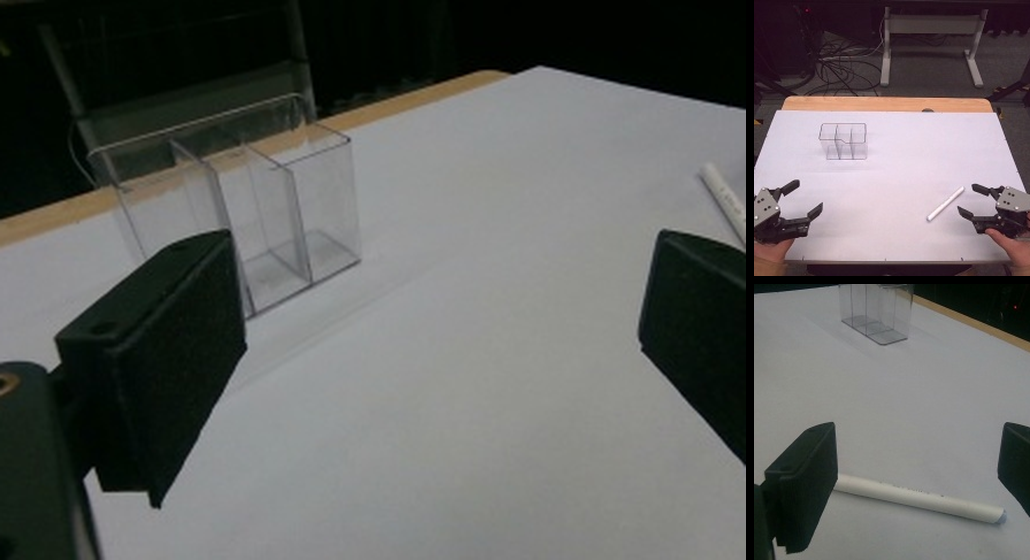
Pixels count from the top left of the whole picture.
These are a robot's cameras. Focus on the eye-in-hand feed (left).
* **sensor-to-organizer at (238,199) distance:** 276 millimeters.
* **point (131,150) camera distance:** 285 millimeters.
* **range to point (459,440):** 232 millimeters.
